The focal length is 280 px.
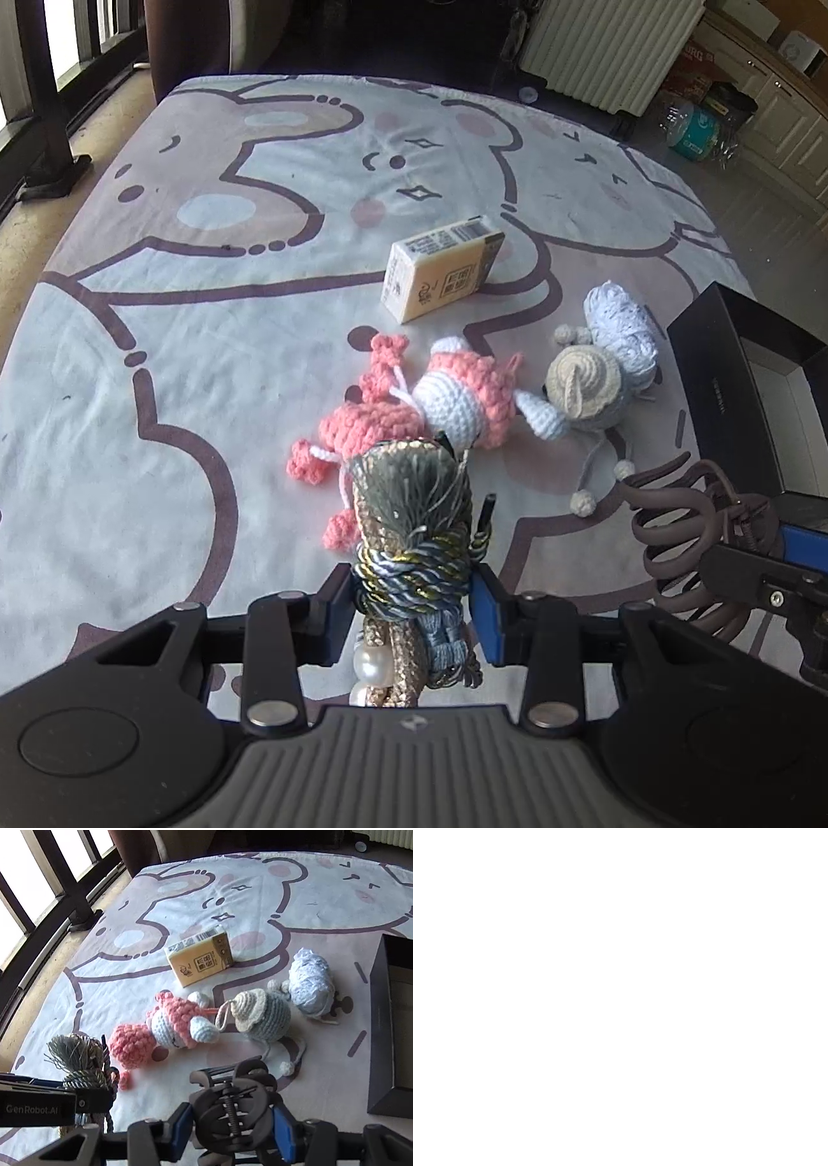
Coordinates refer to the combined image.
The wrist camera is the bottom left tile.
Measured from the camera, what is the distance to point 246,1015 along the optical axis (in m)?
0.256

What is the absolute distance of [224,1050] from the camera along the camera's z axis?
28.8 cm

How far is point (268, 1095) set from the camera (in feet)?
0.418

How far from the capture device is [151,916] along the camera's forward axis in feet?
1.630

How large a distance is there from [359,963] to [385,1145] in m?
0.305

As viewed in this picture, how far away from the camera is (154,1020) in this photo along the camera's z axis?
11.18 inches

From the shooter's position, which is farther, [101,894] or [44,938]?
[101,894]

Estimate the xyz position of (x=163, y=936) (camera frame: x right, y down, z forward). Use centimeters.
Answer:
(-6.7, -9.6, 43.3)

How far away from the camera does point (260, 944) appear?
0.375 m

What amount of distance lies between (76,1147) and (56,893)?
0.697m

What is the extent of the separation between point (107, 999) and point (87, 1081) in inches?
8.39

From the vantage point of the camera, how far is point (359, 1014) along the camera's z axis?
0.276 metres

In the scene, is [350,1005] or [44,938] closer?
[350,1005]

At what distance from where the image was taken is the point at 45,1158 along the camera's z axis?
6.1cm

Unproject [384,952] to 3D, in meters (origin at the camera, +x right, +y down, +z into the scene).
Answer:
(0.172, -0.051, 0.237)

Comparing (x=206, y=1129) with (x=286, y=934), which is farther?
(x=286, y=934)

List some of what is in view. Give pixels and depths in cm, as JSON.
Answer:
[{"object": "grey crochet doll", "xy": [263, 1016], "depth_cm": 24.9}, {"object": "open black box", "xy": [376, 1022], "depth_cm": 24.0}, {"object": "cartoon-bear sheet", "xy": [305, 888], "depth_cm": 45.2}, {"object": "pale blue yarn ball", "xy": [311, 982], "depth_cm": 27.3}, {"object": "yellow carton", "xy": [199, 959], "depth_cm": 33.7}, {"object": "pink crochet doll", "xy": [168, 1029], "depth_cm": 27.2}]

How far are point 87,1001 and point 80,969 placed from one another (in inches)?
3.81
